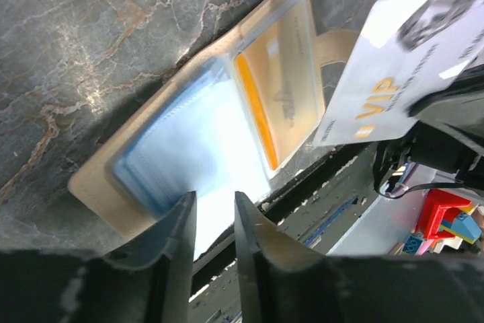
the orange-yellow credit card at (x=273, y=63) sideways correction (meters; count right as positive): 0.032
